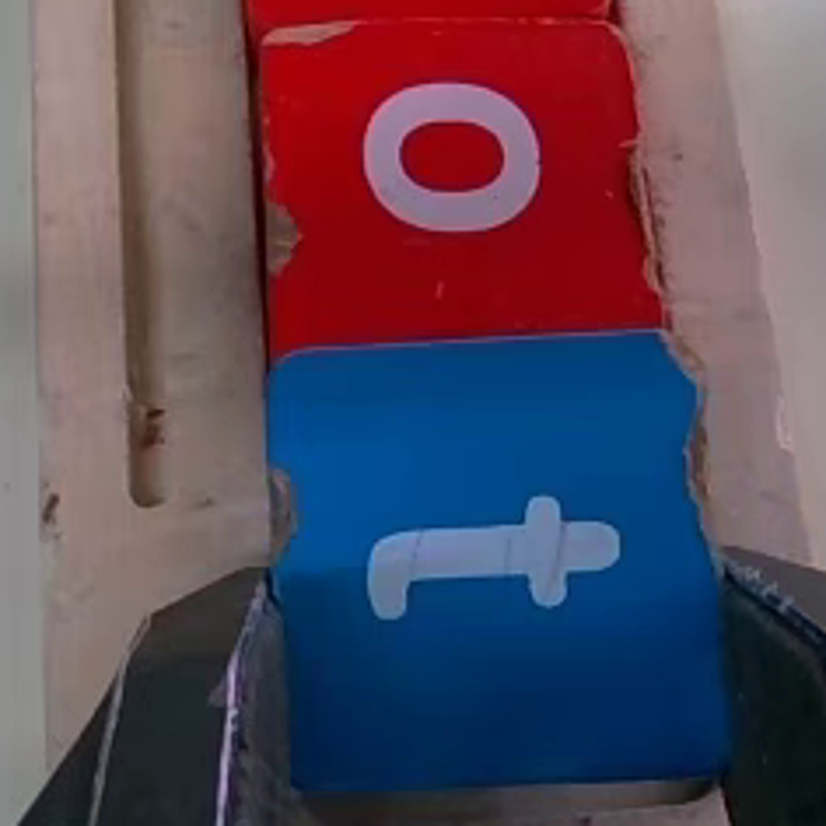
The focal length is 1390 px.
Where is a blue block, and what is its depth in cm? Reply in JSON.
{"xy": [533, 642], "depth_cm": 9.2}
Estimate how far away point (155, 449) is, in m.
0.11
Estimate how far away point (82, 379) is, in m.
0.11
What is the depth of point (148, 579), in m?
0.11
